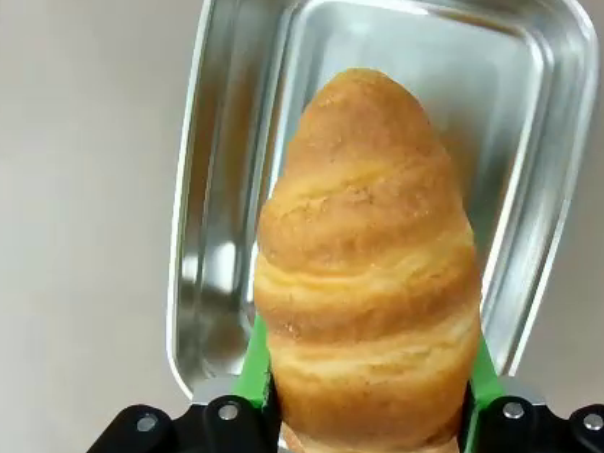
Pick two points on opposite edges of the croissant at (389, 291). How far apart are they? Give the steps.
True span: about 5.0 cm
Opposite edges: (255, 291), (480, 291)
Span in the image = 480 - 255 = 225 px
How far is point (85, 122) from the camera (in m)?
0.23
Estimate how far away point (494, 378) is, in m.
0.11
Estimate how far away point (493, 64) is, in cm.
18.7
